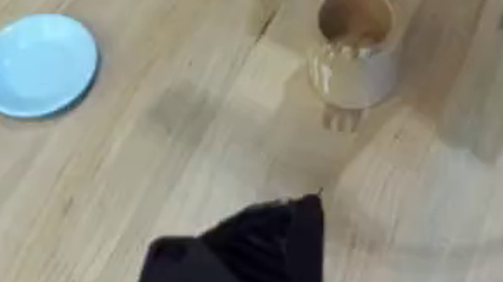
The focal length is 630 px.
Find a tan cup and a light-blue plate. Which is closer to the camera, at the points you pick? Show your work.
Tan cup: pixel (355, 57), depth: about 35.5 cm
Light-blue plate: pixel (40, 57), depth: about 42.4 cm
Compare the depths: 35.5 < 42.4
Closer: tan cup
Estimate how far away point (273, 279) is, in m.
0.134
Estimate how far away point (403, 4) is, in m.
0.442
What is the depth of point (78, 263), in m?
0.368
